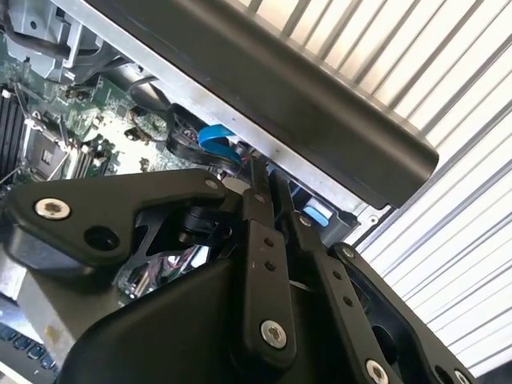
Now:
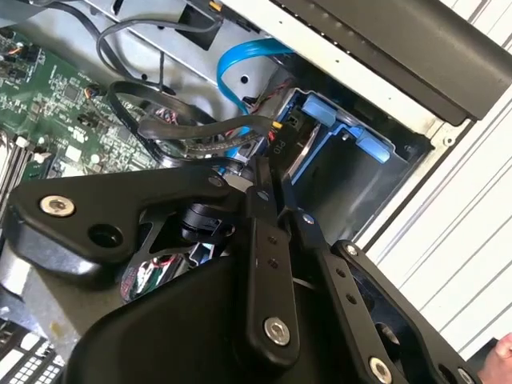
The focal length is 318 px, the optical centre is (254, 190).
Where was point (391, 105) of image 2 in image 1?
[323, 188]
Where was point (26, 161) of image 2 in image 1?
[89, 163]
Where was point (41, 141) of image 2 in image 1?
[99, 148]
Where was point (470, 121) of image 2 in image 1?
[390, 207]
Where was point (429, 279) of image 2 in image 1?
[430, 301]
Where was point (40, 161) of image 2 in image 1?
[98, 164]
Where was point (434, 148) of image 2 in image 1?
[360, 224]
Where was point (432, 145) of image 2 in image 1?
[358, 221]
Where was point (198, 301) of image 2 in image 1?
on the gripper
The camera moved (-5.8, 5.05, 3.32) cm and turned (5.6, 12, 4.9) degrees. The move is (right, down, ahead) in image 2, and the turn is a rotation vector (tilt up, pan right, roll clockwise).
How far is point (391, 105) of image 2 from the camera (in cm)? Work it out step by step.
In image 1: (323, 188)
Lens distortion: small
Corrected for the turn = (323, 188) rotated by (-5.6, -12, -4.9) degrees = (256, 216)
Disparity in x = 256 - 391 = -135 px
Pixels from centre = 256 - 254 = 2 px
Depth = (focal length · move right - pixels from centre · move ahead) / disparity = (318 · (-5.8) - 2 · 3.32) / (-135) = (-1844.4 - 6.64) / (-135) = -1851.04 / (-135) = 13.7 cm
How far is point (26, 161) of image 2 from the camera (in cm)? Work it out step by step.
In image 1: (89, 163)
Lens distortion: small
Corrected for the turn = (89, 163) rotated by (-5.6, -12, -4.9) degrees = (-8, 212)
Disparity in y = 212 - 161 = 51 px
Pixels from centre = 212 - 190 = 22 px
Depth = (focal length · move down - pixels from centre · move ahead) / disparity = (318 · 5.05 - 22 · 3.32) / 51 = (1605.9 - 73.04) / 51 = 1532.86 / 51 = 30.1 cm
